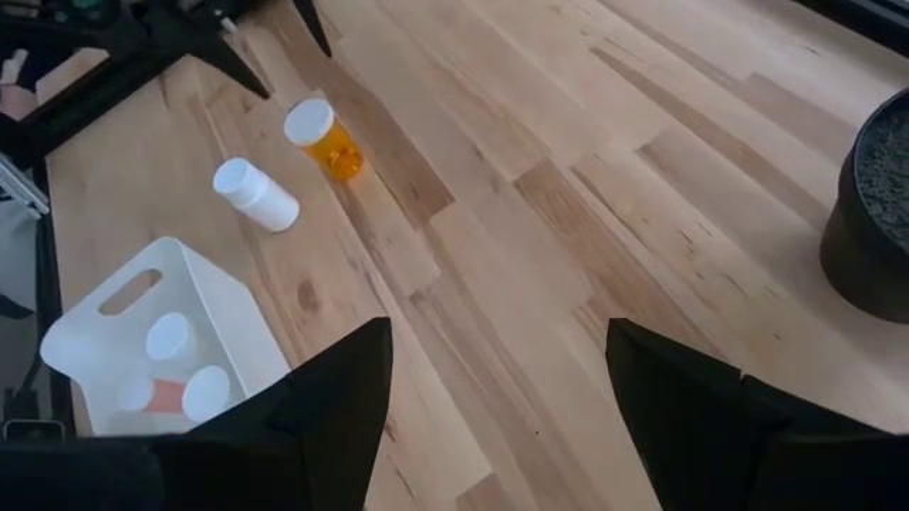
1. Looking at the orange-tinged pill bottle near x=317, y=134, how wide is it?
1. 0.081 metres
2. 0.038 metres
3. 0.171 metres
2. 0.038 metres
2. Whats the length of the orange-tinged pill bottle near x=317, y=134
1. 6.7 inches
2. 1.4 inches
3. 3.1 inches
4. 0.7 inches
3. 3.1 inches
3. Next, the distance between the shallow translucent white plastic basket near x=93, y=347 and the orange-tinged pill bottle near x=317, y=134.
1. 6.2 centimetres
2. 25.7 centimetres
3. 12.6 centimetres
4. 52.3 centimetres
2. 25.7 centimetres
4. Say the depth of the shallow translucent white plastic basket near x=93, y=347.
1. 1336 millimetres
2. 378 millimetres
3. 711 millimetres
2. 378 millimetres
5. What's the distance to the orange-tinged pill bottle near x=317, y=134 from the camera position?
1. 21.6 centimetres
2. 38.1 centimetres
2. 38.1 centimetres
